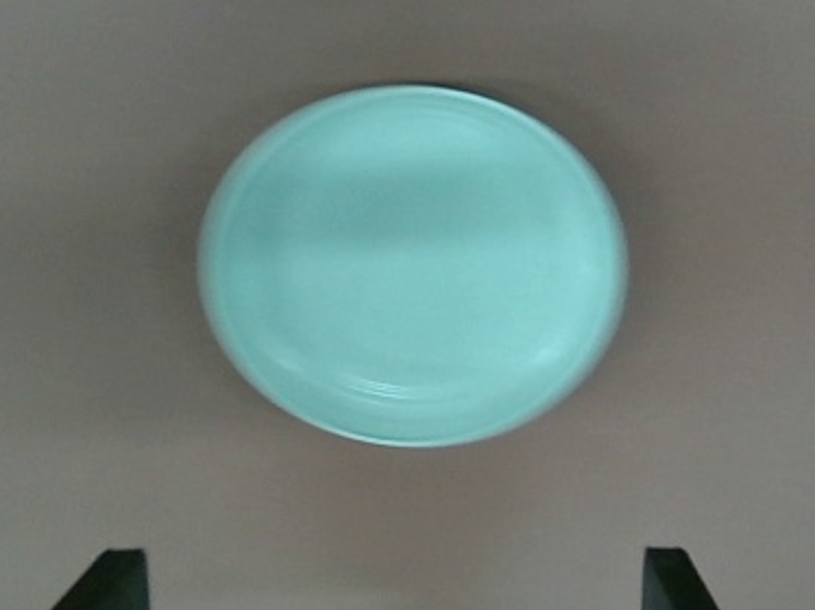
Question: Measured only along the gripper's pointing direction, how far away from the fingertips is the green plate at (412, 264)? Round it. Don't use digits.
Answer: Twenty-seven centimetres

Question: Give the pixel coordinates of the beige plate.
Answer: No beige plate in this image

